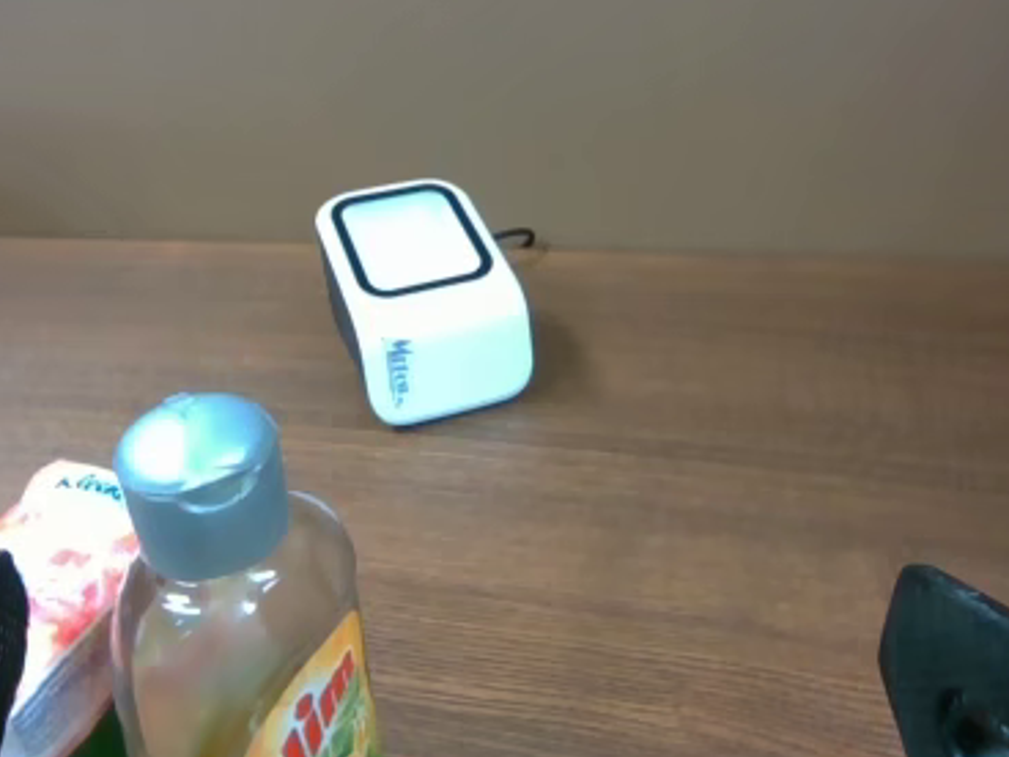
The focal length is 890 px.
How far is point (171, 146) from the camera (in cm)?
67.5
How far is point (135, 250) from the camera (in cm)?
69.8
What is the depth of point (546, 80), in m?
0.590
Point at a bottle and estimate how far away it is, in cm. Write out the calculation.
Location: (234, 629)
Endpoints: (124, 585), (355, 585)
Size in the image = 355 − 124 = 231 px
Actual size ≈ 4.9 cm
Distance = focal length × actual size ÷ size in the image = 890 × 4.9 ÷ 231 = 18.9 cm
